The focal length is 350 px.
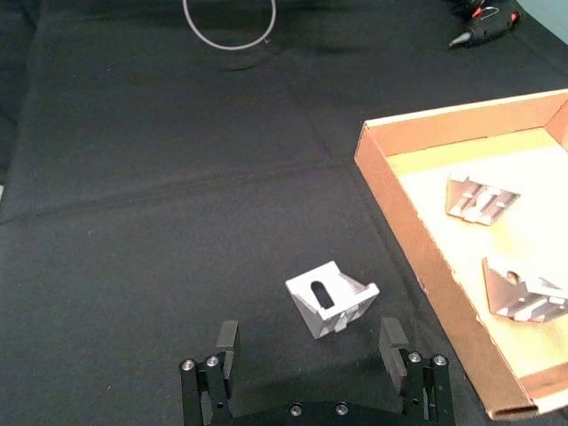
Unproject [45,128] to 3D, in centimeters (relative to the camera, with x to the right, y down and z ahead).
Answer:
(-19.9, -7.2, 29.0)

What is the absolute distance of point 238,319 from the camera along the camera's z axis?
212 millimetres

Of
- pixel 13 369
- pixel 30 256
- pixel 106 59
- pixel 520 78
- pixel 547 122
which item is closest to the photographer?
pixel 13 369

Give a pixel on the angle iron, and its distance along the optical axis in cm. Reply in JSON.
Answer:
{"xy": [330, 297], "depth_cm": 22.1}

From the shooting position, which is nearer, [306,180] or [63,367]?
[63,367]

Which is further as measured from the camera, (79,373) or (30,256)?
(30,256)

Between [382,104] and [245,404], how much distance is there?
0.919 feet

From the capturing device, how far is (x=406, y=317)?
219 mm

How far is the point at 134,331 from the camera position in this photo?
0.204 m

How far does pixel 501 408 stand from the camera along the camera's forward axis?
0.180m

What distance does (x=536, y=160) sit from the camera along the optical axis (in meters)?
0.304

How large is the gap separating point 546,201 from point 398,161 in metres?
0.120

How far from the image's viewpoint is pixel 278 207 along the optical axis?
0.853ft

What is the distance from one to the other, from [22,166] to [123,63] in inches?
5.66

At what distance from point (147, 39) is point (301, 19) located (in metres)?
0.176

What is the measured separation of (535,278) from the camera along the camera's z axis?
0.766 ft

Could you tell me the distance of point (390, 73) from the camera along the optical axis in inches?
14.33

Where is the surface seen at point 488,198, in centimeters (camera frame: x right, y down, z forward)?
(14.0, -1.0, 23.6)
